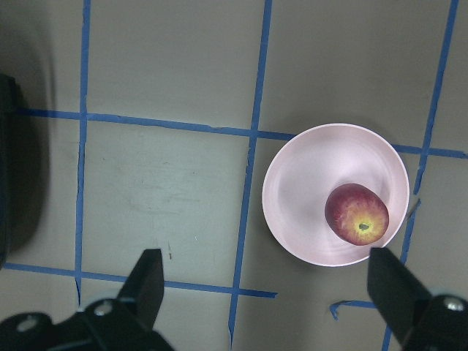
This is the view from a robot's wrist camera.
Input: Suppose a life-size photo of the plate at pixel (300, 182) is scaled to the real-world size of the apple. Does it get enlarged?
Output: No.
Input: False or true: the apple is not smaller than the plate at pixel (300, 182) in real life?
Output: False.
